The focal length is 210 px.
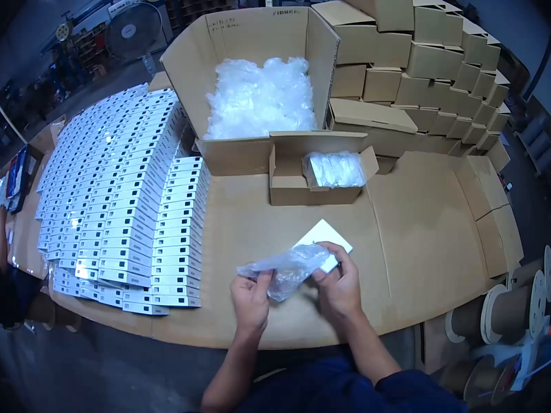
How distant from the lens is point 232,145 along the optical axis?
0.576 metres

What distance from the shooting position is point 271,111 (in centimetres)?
53.2

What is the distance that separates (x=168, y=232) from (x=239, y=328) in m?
0.262

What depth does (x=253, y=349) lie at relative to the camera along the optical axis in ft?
1.037

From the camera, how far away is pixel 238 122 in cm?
48.8

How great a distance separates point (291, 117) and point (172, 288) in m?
0.499

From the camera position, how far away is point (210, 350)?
16.12 inches

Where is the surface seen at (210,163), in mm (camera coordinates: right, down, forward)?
(-191, -125, 592)

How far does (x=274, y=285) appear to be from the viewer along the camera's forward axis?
327 mm

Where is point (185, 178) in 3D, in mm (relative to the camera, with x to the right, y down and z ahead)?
(-222, -68, 488)

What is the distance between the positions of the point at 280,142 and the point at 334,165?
0.456ft

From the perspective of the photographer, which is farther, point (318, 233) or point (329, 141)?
point (329, 141)

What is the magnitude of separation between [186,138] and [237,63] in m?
0.277

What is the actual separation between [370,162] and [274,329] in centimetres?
43.1

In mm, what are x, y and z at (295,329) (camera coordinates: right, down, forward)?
(43, 266, 405)

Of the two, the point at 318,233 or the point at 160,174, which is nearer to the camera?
the point at 318,233

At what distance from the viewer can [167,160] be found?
1.620 ft

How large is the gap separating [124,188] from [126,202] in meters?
0.042

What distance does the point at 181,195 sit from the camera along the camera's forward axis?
0.469 metres

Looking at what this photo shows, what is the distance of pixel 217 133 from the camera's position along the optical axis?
506 mm
